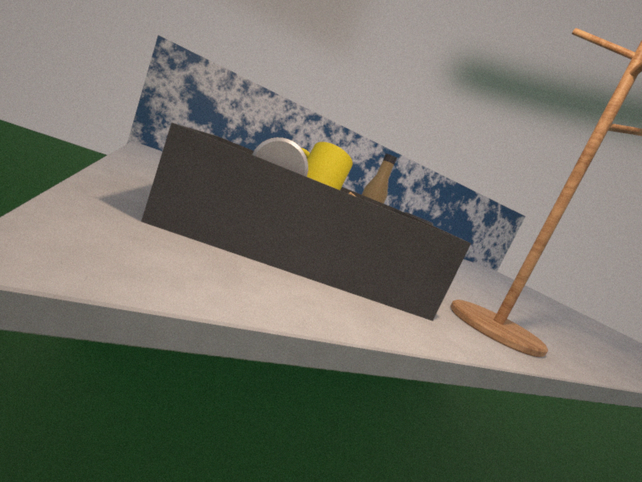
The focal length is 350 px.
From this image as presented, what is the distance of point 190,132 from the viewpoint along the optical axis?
394 millimetres

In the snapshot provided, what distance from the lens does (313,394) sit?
1395 mm

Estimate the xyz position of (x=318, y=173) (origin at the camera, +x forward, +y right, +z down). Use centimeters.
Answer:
(55.7, -0.3, -10.8)

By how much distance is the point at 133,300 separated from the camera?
248 millimetres

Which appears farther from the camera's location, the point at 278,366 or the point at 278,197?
the point at 278,366

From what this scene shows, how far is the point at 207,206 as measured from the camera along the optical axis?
417mm

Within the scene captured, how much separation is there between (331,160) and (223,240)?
0.23 metres

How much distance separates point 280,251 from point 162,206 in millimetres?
148

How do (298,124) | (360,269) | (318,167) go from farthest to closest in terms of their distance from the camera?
(298,124)
(318,167)
(360,269)

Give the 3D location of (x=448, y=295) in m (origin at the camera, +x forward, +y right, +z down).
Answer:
(0.716, 0.259, 0.110)

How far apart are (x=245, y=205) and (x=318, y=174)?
0.560ft

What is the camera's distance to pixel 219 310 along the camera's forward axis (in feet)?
0.93

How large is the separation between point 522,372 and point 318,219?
0.32 metres

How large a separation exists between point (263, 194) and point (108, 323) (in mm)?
228

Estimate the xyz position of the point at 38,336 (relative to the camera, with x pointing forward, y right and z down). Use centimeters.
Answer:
(112.2, -90.4, 30.6)

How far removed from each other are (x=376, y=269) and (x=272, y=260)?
5.39 inches

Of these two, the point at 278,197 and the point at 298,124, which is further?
the point at 298,124

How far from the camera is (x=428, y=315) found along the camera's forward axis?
490 mm

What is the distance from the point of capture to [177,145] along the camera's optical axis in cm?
39.6

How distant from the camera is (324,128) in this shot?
1296 mm

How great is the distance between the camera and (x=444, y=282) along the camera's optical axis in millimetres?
480

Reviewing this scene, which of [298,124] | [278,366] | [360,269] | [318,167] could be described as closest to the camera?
[360,269]

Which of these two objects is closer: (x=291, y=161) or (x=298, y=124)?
(x=291, y=161)
